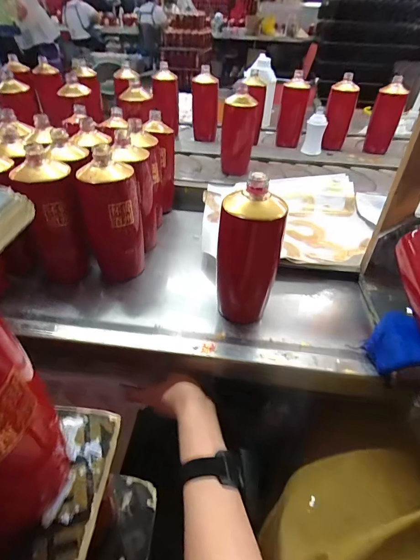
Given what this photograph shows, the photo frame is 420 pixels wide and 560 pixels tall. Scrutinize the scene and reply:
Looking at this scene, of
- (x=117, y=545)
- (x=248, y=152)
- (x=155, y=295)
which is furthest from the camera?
(x=248, y=152)

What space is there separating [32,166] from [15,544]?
0.41 meters

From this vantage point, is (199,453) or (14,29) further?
(14,29)

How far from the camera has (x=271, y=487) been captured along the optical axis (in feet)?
1.81

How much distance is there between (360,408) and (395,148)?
996 mm

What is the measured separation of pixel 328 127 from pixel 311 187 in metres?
0.33

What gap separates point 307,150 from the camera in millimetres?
968

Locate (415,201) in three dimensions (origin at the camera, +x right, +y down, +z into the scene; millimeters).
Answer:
(301, -115, 464)

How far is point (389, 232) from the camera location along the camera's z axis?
48.0 cm

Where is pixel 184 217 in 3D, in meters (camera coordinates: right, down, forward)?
(-0.059, -0.142, 0.719)

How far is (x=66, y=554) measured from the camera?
0.21 metres

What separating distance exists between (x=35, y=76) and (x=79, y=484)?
3.707 ft

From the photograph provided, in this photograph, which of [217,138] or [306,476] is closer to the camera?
[306,476]

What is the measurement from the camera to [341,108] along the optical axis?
3.032 feet

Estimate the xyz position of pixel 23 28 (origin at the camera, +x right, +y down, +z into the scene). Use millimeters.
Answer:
(-1047, -1411, 1780)

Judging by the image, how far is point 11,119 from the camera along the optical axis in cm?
60.5

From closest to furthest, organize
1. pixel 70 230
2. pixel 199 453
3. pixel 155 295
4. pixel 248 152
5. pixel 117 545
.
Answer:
pixel 199 453, pixel 117 545, pixel 70 230, pixel 155 295, pixel 248 152

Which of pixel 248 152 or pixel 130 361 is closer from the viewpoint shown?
pixel 130 361

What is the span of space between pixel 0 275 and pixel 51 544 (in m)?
0.43

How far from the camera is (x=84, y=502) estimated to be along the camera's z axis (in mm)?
228

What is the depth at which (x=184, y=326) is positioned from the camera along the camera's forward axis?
611 mm

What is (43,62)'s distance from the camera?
98.0cm

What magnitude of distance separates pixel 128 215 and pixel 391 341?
382 mm
